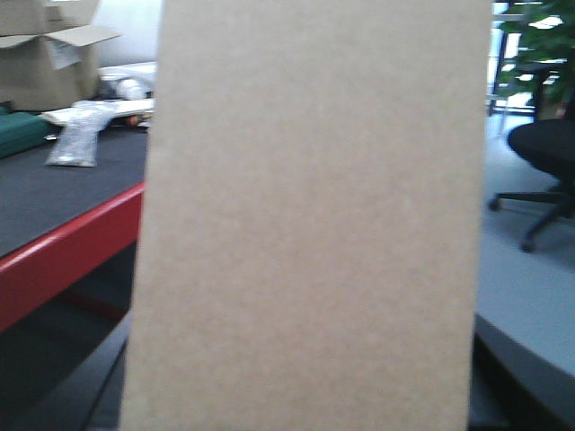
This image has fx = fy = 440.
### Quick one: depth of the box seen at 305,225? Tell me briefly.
That's 7.1cm.

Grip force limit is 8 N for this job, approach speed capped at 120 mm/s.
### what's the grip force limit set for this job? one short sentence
The grip force limit is 8 N.

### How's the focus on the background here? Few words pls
Soft and slightly blurry

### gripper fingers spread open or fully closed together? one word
Open

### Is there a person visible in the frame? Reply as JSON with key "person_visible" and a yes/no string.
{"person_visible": "no"}

